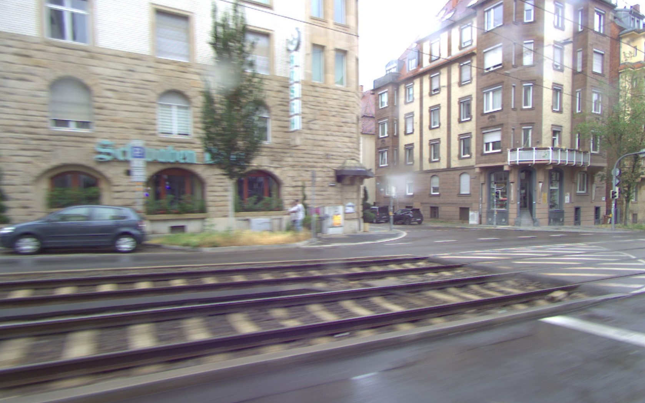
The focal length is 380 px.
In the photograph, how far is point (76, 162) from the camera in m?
15.5

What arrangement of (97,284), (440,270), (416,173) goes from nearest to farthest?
(97,284), (440,270), (416,173)

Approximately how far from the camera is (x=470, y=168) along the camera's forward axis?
112 feet

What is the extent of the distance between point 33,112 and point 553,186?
3527 cm

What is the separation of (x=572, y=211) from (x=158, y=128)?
33.8m

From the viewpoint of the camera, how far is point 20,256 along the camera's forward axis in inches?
422

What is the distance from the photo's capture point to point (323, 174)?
20.7m

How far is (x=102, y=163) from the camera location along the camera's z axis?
15656 millimetres

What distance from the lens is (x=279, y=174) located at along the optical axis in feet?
63.6

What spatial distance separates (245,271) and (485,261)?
6.26m

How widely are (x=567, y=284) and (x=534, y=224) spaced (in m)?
23.2

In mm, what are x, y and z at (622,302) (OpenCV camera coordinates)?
(5193, 1670, 6408)

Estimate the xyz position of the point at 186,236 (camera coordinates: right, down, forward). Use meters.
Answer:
(-4.86, 1.22, 13.56)

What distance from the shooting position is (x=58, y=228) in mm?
11238

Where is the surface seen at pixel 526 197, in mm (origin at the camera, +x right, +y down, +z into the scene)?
(16969, -315, 31310)

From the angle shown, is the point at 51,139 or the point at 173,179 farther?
the point at 173,179

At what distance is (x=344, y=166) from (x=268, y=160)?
13.8 feet

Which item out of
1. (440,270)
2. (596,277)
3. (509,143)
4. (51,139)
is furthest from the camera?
(509,143)

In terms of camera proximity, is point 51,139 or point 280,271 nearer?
point 280,271

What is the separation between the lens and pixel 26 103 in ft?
47.4

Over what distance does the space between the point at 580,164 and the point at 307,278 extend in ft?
106

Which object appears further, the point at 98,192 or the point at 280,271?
the point at 98,192

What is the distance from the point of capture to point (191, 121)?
17.4 m
